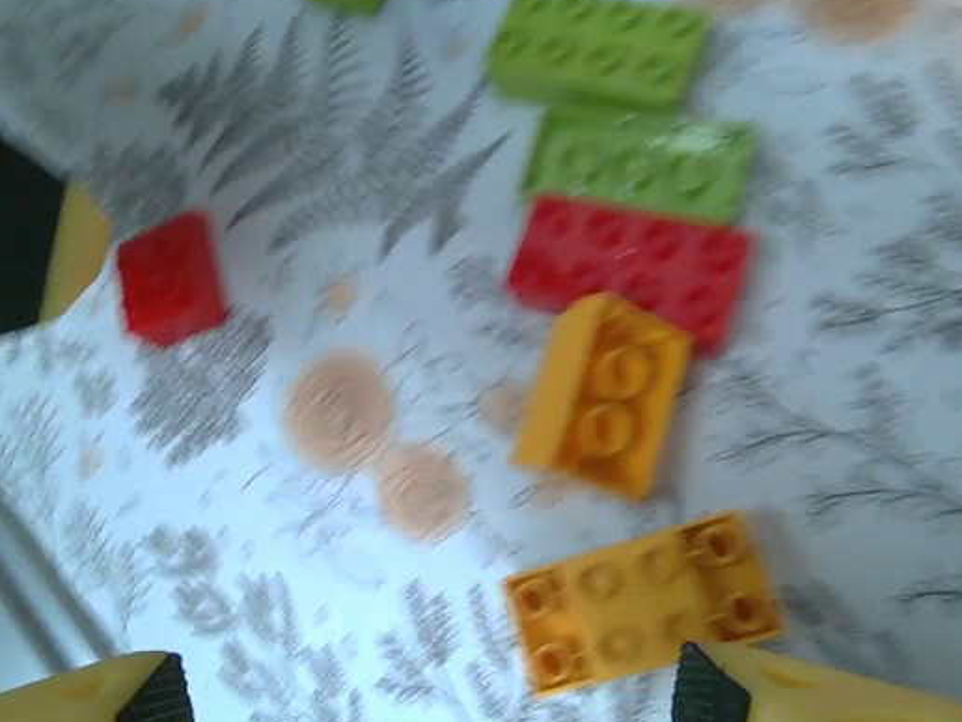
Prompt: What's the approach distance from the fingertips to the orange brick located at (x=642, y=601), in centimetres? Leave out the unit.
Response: 7.3

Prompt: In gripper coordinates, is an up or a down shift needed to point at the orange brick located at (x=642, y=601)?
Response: down

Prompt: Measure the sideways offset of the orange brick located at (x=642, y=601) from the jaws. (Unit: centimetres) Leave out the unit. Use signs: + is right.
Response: 5.4

